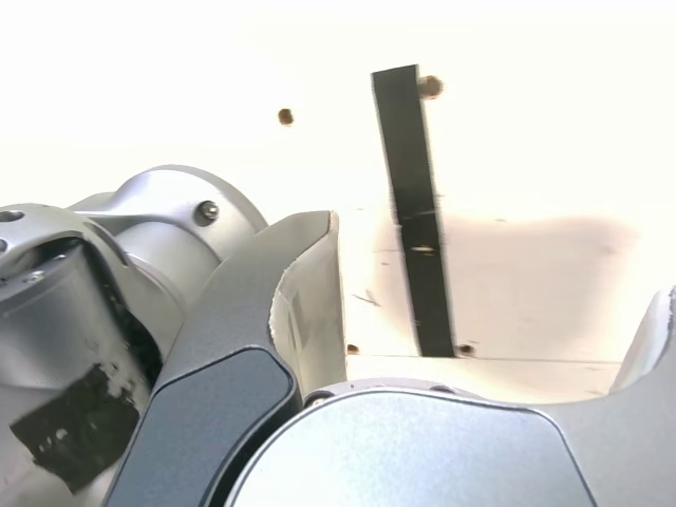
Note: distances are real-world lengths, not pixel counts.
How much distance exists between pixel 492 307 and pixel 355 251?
7.3 cm

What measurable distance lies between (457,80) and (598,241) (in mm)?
90

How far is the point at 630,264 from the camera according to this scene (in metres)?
0.175

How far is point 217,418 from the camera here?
0.063 meters

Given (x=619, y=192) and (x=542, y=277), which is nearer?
(x=619, y=192)

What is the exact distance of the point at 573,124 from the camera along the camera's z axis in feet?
0.508

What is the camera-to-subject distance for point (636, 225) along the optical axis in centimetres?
16.6

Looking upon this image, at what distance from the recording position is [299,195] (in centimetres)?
20.2

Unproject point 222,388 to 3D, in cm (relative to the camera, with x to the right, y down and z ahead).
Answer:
(-1.8, 2.2, 6.7)

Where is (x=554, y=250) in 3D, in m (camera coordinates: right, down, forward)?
(0.097, -0.001, 0.181)

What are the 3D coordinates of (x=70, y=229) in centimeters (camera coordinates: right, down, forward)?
(-8.5, -0.8, 13.1)

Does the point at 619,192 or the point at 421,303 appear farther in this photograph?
the point at 421,303

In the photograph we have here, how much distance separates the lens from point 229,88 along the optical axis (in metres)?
0.184

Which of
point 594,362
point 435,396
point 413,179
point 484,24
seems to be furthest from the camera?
point 594,362

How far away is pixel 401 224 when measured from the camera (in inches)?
7.66

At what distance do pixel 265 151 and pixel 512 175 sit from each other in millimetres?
110

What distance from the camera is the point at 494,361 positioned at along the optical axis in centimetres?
22.0

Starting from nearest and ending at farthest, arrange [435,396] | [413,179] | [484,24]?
1. [435,396]
2. [484,24]
3. [413,179]

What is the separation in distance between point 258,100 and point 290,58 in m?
0.024

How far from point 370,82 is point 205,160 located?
0.299 ft

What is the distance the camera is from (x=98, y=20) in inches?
7.31

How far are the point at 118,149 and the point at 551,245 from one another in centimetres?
22.0

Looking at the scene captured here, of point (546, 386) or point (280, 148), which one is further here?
point (546, 386)
